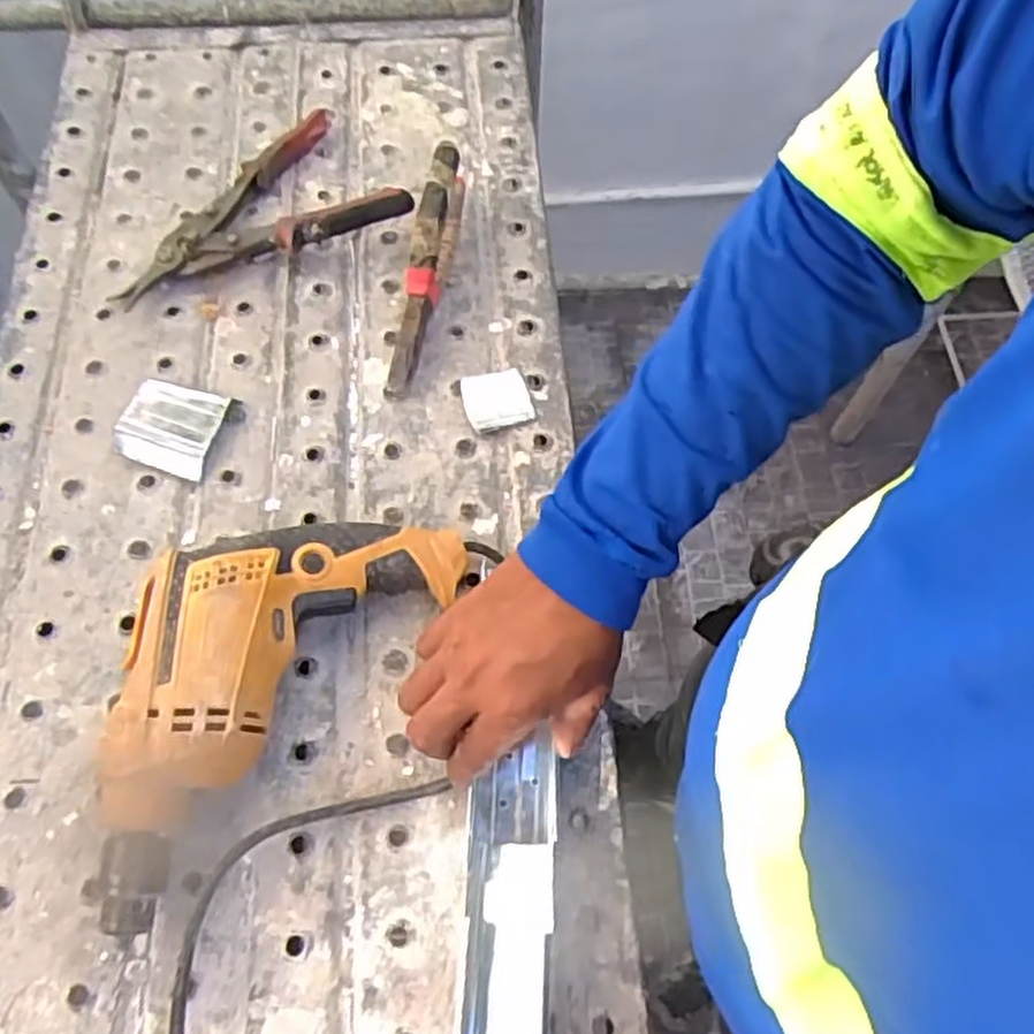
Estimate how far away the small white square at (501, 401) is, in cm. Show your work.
Opposite edges: (463, 408), (529, 392)
Physical size ≈ 4.8 cm
Apparent size = √((529 - 463)² + (408 - 392)²) = 68 px
Focal length ≈ 840 px
Distance = focal length · physical size / apparent size = 840 · 4.8 / 68 = 59.3 cm
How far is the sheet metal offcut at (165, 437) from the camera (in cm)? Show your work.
Opposite edges: (125, 408), (213, 442)
Physical size ≈ 6.3 cm
Apparent size = √((213 - 125)² + (442 - 408)²) = 94 px
Distance = focal length · physical size / apparent size = 840 · 6.3 / 94 = 56.3 cm
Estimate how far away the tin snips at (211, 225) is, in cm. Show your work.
Opposite edges: (108, 301), (412, 198)
Physical size ≈ 25.4 cm
Apparent size = √((412 - 108)² + (301 - 198)²) = 321 px
Distance = focal length · physical size / apparent size = 840 · 25.4 / 321 = 66.5 cm
